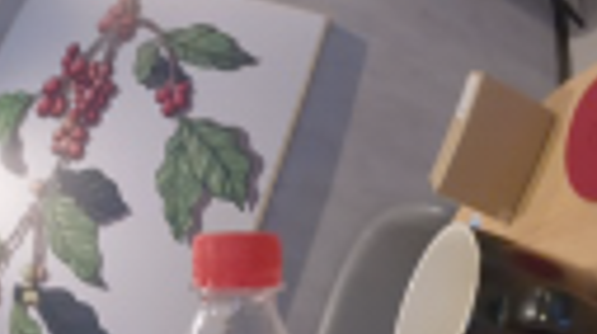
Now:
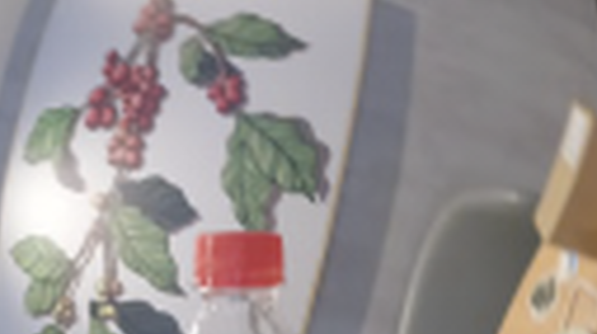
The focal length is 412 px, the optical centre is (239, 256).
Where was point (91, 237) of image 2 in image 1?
[25, 222]
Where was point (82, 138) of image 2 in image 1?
[31, 125]
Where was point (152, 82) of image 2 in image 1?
[106, 78]
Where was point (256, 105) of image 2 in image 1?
[199, 112]
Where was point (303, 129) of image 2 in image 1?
[240, 139]
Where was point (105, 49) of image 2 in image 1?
[68, 42]
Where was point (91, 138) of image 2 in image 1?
[40, 126]
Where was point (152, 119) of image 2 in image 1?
[100, 114]
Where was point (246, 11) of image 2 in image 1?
[206, 23]
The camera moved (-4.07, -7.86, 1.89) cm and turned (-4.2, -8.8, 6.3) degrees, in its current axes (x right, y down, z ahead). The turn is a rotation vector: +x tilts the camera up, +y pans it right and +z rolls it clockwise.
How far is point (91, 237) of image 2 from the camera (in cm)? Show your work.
Same point in image 1: (25, 222)
Lens distortion: too large to triangulate
Depth by eye ~ 130.7 cm
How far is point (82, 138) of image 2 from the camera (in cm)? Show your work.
Same point in image 1: (31, 125)
Lens distortion: too large to triangulate
Depth by eye ~ 129.7 cm
